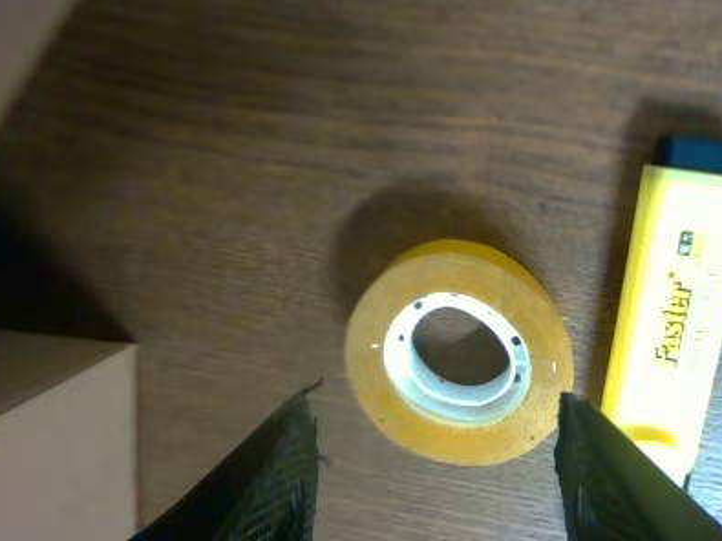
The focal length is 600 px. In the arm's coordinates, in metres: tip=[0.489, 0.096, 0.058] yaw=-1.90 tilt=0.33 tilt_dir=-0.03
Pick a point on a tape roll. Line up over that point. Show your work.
Tape roll: pixel (468, 424)
Spot straight below the gripper: (466, 307)
Error right in the image ≈ 0.002 m
Error up in the image ≈ -0.027 m
Image right, in the arm's axes = (cos(yaw), sin(yaw)) = (cos(-1.90), sin(-1.90)) = (-0.323, -0.946)
Image up, in the arm's axes = (-sin(yaw), cos(yaw)) = (0.946, -0.323)
Move = error right × image right + error up × image up = 0.002 × (-0.323, -0.946) + (-0.027) × (0.946, -0.323) = (-0.026, 0.007) m
New position = tip + move = (0.489, 0.096) + (-0.026, 0.007) = (0.463, 0.103) m
Length of the move = √((-0.026)² + 0.007²) = 0.027 m
Lined up already (within 0.02 m)? 0.027 ≥ 0.02, so no
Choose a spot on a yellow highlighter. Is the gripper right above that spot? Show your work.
Yellow highlighter: pixel (695, 200)
Spot straight below the gripper: (466, 307)
Error right in the image ≈ 0.055 m
Error up in the image ≈ 0.031 m
Image right, in the arm's axes = (cos(yaw), sin(yaw)) = (cos(-1.90), sin(-1.90)) = (-0.323, -0.946)
Image up, in the arm's axes = (-sin(yaw), cos(yaw)) = (0.946, -0.323)
Move = error right × image right + error up × image up = 0.055 × (-0.323, -0.946) + 0.031 × (0.946, -0.323) = (0.012, -0.062) m
New position = tip + move = (0.489, 0.096) + (0.012, -0.062) = (0.501, 0.034) m
Length of the move = √(0.012² + (-0.062)²) = 0.063 m
Lined up (within 0.02 m)? 0.063 ≥ 0.02, so no
